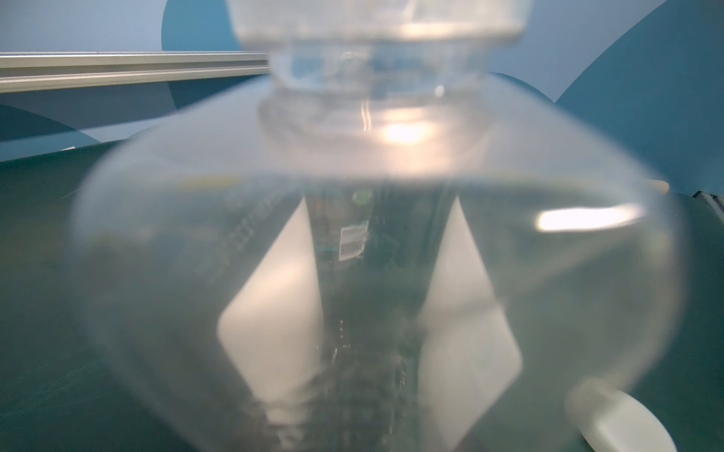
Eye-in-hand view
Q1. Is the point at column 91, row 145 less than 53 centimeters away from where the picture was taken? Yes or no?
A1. yes

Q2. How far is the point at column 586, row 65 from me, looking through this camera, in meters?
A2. It's roughly 0.417 meters from the lens.

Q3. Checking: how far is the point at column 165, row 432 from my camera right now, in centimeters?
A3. Its depth is about 11.9 centimeters.

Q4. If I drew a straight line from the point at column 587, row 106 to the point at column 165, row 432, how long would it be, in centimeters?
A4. I get 64.8 centimeters.

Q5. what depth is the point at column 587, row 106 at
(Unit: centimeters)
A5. Somewhere near 43.2 centimeters.

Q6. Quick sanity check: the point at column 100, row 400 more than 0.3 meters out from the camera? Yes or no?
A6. no

